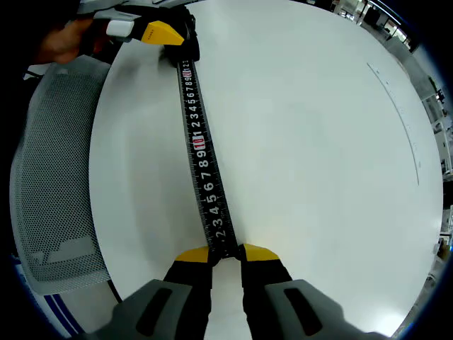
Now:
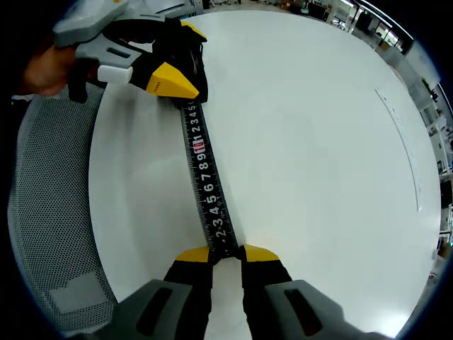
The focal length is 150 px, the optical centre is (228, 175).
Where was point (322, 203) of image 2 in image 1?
[304, 138]
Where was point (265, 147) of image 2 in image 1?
[246, 89]
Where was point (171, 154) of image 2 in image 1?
[165, 99]
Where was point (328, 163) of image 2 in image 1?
[309, 105]
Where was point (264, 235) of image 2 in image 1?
[243, 161]
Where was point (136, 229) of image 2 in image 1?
[127, 165]
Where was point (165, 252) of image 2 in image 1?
[149, 183]
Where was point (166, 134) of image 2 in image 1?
[163, 86]
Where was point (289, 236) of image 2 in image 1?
[271, 165]
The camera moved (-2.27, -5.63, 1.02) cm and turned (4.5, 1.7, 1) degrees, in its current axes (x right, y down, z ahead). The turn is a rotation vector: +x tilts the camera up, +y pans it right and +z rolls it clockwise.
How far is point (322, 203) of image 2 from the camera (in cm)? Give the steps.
Same point in image 1: (304, 138)
Lens distortion: too large to triangulate
Estimated depth: about 12.9 cm
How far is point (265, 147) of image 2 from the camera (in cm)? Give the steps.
Same point in image 1: (246, 89)
Lens distortion: too large to triangulate
Estimated depth: about 14.4 cm
